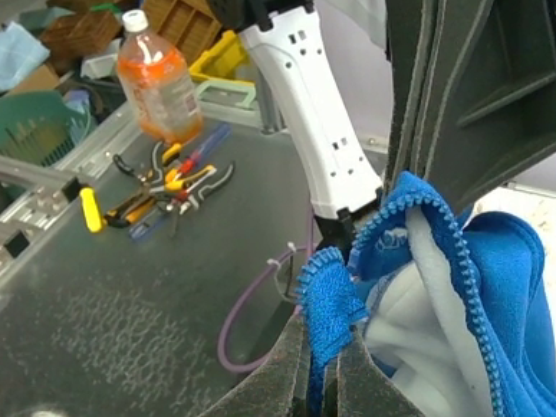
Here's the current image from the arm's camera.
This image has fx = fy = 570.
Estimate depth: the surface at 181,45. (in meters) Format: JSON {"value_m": 2.436}
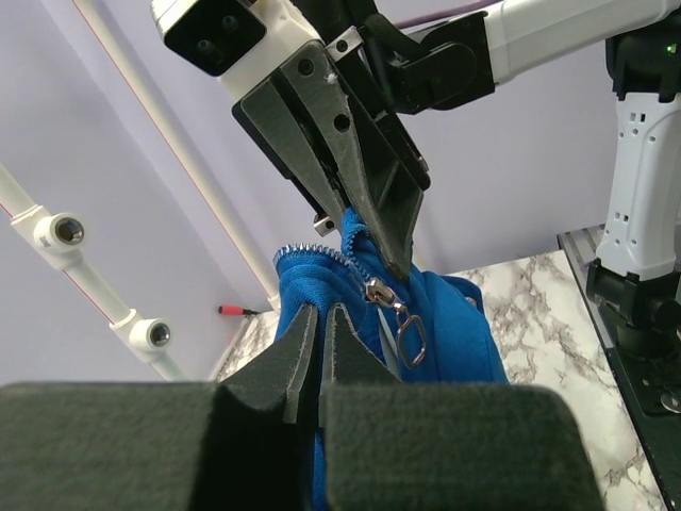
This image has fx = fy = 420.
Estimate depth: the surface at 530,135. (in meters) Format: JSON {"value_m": 0.711}
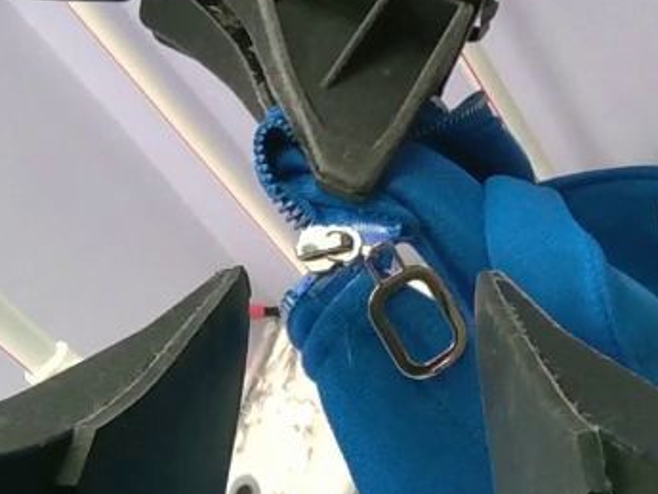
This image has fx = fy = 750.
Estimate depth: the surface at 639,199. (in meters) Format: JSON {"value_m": 0.287}
